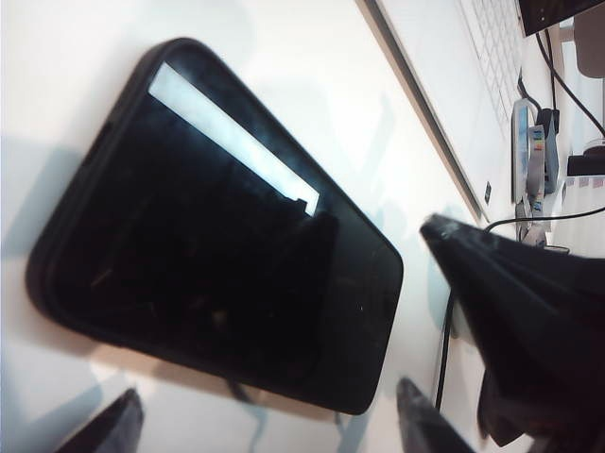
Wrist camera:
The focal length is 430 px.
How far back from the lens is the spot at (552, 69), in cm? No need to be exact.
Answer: 64
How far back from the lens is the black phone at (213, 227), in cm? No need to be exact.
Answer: 12
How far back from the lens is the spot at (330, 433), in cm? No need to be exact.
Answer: 20
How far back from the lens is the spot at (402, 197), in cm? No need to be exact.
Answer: 24
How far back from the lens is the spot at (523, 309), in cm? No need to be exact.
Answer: 15
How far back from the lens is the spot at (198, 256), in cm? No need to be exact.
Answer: 12
